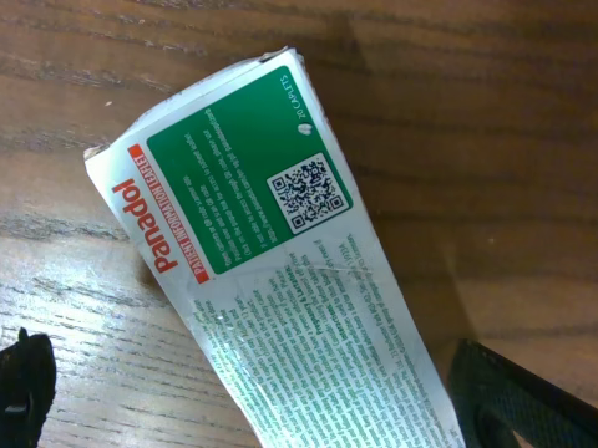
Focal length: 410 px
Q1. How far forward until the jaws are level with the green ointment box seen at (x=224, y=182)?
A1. 0.010 m

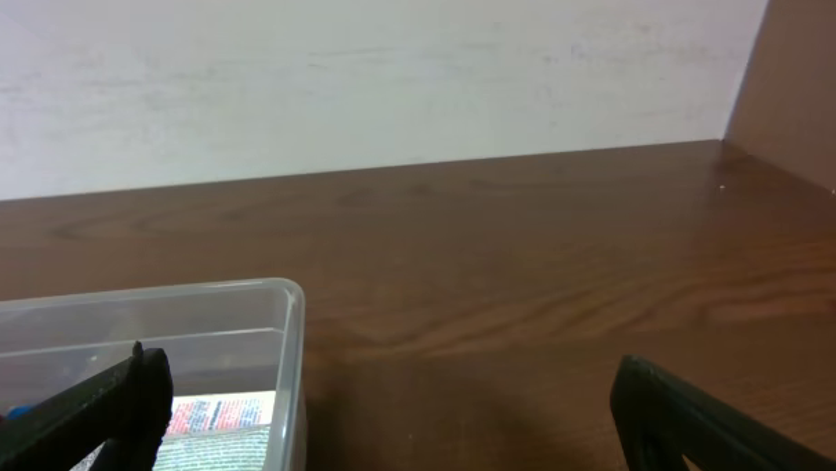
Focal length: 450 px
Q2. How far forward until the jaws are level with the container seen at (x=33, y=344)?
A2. 0.150 m

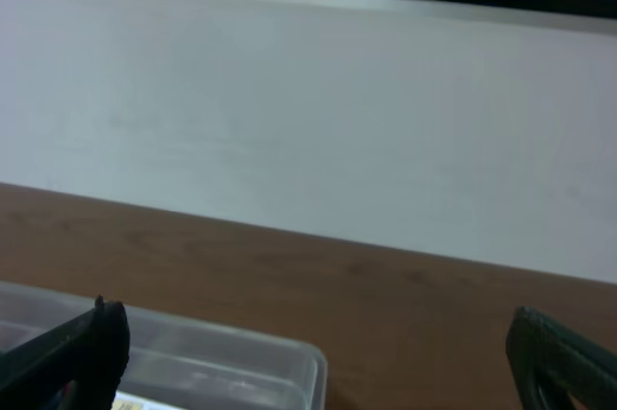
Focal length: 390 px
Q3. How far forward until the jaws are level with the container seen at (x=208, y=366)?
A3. 0.148 m

